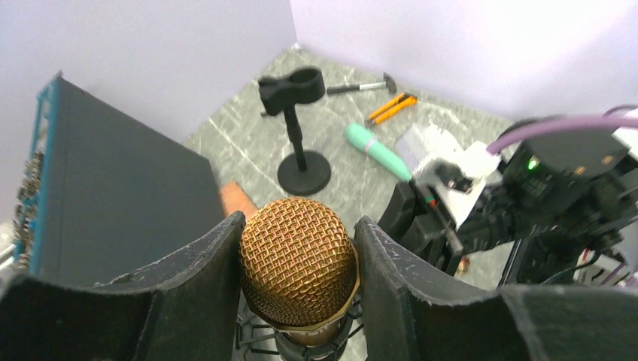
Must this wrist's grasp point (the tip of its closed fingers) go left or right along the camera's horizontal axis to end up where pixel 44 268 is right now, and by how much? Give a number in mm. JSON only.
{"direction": "left", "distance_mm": 243}

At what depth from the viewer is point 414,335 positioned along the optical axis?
0.056 metres

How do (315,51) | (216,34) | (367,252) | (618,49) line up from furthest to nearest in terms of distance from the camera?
1. (315,51)
2. (216,34)
3. (618,49)
4. (367,252)

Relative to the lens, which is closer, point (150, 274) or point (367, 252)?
point (150, 274)

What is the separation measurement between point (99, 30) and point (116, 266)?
0.412 meters

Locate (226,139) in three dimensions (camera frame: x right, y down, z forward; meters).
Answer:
(-0.212, -0.100, 0.753)

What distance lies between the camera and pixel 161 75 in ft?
2.148

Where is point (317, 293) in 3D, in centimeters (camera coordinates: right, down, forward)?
(0.0, 3.7, 10.9)

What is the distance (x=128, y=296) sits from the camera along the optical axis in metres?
0.047

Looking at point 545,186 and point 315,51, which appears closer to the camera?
point 545,186

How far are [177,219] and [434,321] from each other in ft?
1.634

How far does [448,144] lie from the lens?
0.739ft

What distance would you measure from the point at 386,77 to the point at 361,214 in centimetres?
38.0

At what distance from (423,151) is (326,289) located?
0.483ft

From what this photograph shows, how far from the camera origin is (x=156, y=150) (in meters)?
0.544

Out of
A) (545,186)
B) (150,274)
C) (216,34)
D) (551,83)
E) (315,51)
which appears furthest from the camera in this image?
(315,51)

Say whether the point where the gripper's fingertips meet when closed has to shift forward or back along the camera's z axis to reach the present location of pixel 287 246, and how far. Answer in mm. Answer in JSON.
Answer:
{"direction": "back", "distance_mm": 39}

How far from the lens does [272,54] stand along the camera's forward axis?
2.931ft

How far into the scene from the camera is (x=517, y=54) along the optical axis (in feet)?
2.048

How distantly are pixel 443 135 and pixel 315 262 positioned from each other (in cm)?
16.5

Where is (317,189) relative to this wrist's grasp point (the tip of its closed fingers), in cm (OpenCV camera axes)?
(0.4, -0.4, 49.3)

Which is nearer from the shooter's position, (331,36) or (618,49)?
(618,49)

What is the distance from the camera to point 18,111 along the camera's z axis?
489 mm

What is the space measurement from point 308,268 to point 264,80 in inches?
17.13

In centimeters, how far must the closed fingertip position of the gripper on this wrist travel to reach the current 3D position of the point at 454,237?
14.9

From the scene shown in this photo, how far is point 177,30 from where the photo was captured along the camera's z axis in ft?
2.100

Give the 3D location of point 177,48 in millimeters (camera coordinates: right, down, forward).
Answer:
(-287, -273, 656)
